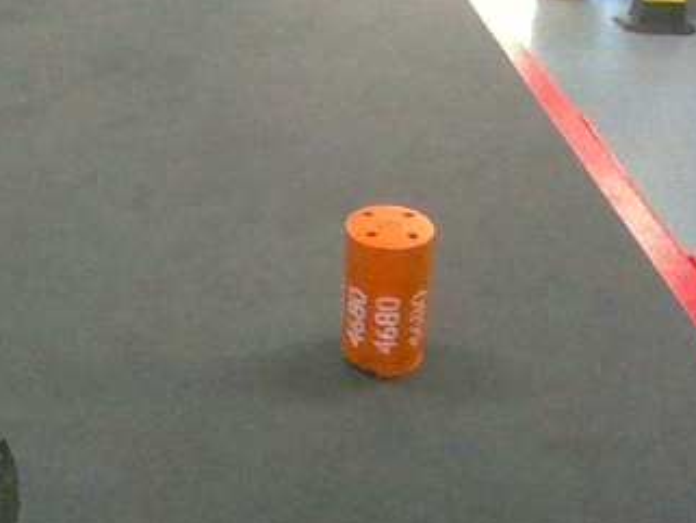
> For this image, determine the depth of the surface at [410, 411]. [cm]
about 44.2 centimeters
> Estimate the true distance between the surface at [671, 285] and the upright orange cap located at [391, 291]. [cm]
about 22.8 centimeters
> Estimate the distance from the camera to the surface at [374, 113]. [cm]
about 83.3 centimeters
> Compared with the upright orange cap located at [391, 291], is the surface at [408, 16] closer to the camera? (yes/no)
no
> camera to the surface at [55, 304] distance pls
[cm]
about 51.5 centimeters
> which one is more distant the surface at [419, 461] or the surface at [653, 220]
the surface at [653, 220]
> Can you measure the surface at [408, 16] to the surface at [653, 220]? [cm]
about 58.7 centimeters
